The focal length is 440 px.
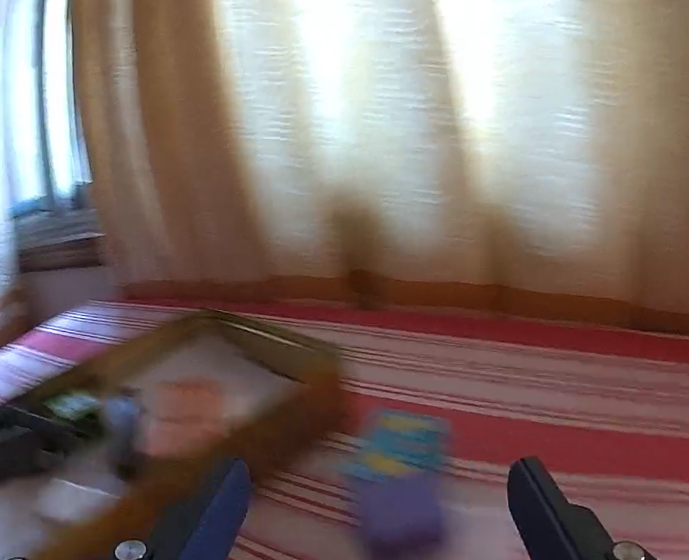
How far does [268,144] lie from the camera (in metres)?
0.45

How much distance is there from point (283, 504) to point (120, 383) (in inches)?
8.39

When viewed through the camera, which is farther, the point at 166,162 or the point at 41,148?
the point at 41,148

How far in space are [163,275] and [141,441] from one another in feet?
1.30

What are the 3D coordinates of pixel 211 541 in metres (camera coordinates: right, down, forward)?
(-0.030, 0.055, 0.079)

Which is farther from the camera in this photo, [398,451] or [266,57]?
[266,57]

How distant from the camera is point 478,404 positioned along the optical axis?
306 millimetres

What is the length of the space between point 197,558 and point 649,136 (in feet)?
1.52

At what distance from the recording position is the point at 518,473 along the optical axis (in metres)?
0.09

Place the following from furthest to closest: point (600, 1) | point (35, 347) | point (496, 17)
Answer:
point (35, 347) > point (496, 17) > point (600, 1)

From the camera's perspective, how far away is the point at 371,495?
17.3 centimetres

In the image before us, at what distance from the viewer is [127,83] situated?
49.5cm

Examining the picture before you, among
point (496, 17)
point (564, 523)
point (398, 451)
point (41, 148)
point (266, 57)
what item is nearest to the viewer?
point (564, 523)

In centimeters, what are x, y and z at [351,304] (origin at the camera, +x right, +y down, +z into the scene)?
(0.8, 2.9, 51.4)

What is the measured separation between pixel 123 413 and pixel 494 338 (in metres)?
0.34

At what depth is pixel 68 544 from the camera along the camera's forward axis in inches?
5.66

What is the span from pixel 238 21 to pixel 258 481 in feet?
1.45

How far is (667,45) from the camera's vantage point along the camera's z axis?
288 mm

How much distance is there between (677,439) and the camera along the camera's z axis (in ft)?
0.74

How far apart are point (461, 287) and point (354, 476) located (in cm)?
28.5

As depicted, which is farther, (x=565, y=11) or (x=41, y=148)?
(x=41, y=148)

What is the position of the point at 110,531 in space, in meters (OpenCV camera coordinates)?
(-0.115, 0.113, 0.161)

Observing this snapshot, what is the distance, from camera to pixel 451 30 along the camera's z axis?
36.0 centimetres
